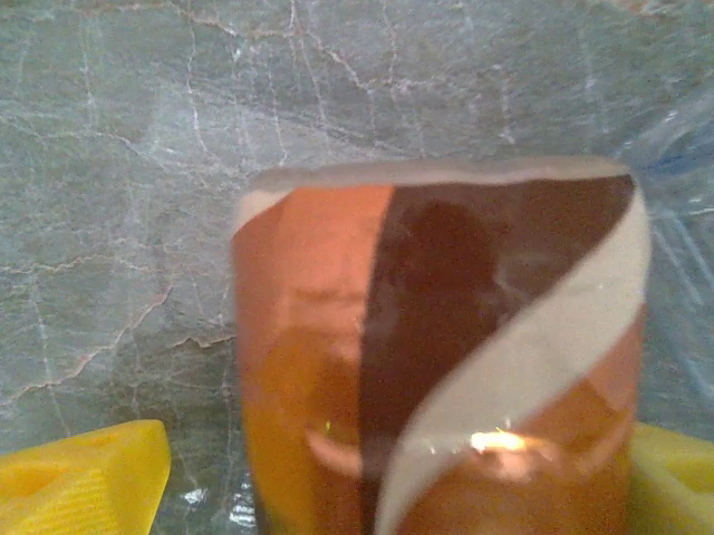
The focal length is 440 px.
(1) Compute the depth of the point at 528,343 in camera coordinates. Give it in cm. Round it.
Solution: 6 centimeters
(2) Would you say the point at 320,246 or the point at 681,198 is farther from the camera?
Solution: the point at 681,198
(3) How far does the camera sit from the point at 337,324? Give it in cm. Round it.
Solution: 6 centimeters
